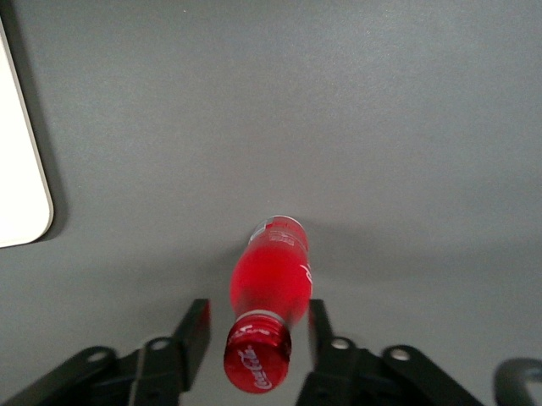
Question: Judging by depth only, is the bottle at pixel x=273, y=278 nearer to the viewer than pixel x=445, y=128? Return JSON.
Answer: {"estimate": true}

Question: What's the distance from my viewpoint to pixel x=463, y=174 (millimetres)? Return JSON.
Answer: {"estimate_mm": 290}

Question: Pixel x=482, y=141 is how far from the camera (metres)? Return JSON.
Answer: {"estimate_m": 0.285}

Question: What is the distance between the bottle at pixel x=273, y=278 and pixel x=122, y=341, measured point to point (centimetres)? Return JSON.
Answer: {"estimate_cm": 23.3}

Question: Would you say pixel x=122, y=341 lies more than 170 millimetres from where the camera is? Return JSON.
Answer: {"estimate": true}

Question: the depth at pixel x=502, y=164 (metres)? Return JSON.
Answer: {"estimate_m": 0.288}

